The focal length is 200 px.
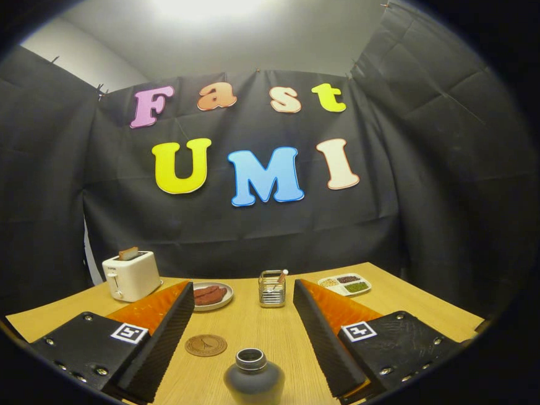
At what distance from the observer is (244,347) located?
0.306 metres

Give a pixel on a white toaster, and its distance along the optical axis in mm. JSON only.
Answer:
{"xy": [132, 276], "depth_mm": 496}

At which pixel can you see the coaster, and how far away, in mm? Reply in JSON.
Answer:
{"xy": [205, 345], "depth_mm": 306}

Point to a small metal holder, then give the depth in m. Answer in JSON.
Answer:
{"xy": [271, 289], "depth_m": 0.517}

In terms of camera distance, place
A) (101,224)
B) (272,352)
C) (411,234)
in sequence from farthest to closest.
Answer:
(101,224), (411,234), (272,352)

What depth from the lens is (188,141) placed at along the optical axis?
0.978m

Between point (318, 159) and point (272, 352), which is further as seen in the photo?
point (318, 159)

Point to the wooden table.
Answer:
(420, 306)

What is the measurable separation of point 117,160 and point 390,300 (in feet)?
4.873

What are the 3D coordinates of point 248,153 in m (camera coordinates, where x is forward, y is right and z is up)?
(0.967, -0.103, 0.280)

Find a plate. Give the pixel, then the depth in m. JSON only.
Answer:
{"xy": [226, 300], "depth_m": 0.507}

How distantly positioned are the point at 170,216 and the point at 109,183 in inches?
19.63

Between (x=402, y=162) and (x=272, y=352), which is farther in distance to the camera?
(x=402, y=162)

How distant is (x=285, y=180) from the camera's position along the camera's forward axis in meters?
0.939

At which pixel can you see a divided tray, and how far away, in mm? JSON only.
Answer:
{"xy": [346, 284], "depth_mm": 559}

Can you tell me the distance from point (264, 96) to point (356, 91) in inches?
23.21

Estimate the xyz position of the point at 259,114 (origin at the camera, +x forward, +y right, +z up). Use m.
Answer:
(1.015, -0.045, 0.551)

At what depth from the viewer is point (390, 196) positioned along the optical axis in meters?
0.869

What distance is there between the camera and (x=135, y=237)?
36.13 inches

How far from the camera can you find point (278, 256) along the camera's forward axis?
34.93 inches

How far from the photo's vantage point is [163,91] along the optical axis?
3.411 feet

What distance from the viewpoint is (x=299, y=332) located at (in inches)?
14.04

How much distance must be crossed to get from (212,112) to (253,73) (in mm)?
439
